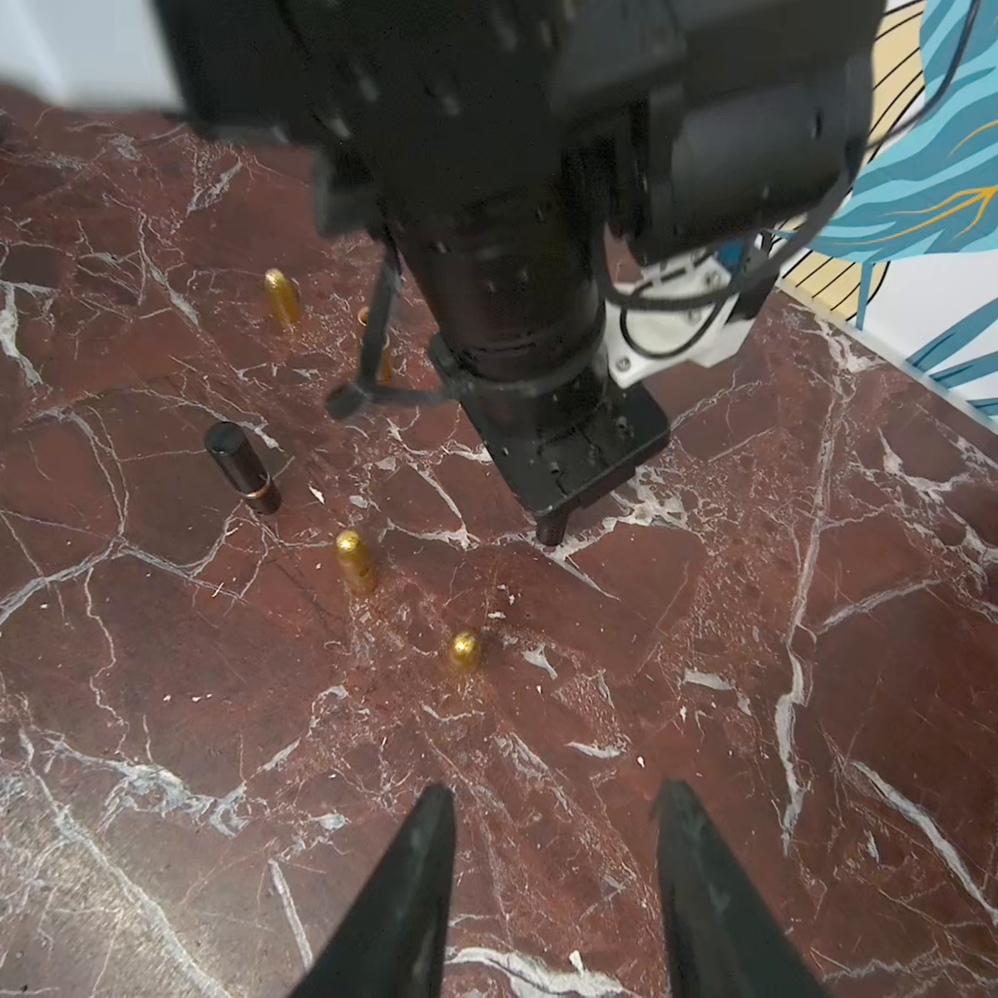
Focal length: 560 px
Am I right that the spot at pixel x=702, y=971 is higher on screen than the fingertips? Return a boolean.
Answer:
False
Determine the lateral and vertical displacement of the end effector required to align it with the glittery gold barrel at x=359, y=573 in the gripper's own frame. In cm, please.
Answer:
Left by 11.4 cm; down by 9.6 cm
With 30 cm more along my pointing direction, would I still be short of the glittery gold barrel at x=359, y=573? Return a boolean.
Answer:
False
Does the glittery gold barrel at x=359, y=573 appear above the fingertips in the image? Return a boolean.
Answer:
True
